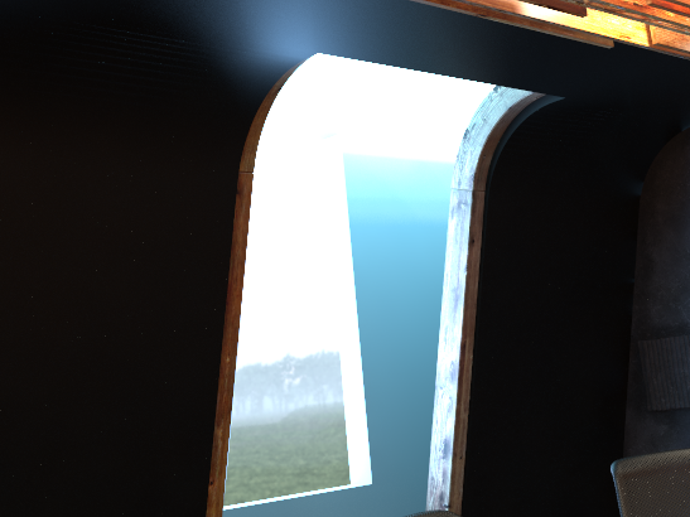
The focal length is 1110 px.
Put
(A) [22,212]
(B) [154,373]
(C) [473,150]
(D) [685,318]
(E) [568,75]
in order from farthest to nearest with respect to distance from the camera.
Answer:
(D) [685,318] > (C) [473,150] > (E) [568,75] > (B) [154,373] > (A) [22,212]

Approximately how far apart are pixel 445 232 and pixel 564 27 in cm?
357

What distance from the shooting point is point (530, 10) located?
13.9ft

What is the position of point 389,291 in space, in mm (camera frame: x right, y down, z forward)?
(296, 212, 7429)

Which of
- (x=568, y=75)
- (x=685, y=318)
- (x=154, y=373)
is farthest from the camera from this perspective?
(x=685, y=318)

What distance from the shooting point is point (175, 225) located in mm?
5062

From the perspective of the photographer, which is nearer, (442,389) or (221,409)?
(221,409)

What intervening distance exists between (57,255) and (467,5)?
1.99 m

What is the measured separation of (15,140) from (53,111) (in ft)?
0.61

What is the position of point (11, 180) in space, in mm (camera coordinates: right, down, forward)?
(-1334, -319, 4539)

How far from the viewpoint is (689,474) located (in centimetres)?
435

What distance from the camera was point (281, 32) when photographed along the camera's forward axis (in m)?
4.50

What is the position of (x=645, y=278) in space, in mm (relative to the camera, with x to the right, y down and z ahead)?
(2008, 131, 7391)

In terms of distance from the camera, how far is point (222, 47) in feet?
15.2

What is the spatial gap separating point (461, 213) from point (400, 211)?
1237mm

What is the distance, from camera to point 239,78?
16.1ft

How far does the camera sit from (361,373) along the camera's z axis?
7.18m

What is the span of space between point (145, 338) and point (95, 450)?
501 millimetres

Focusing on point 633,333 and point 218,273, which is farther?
point 633,333

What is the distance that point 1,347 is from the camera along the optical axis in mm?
4611

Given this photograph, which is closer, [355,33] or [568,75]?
[355,33]

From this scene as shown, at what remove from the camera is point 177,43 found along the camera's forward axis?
14.8 ft

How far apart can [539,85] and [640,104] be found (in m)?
0.97
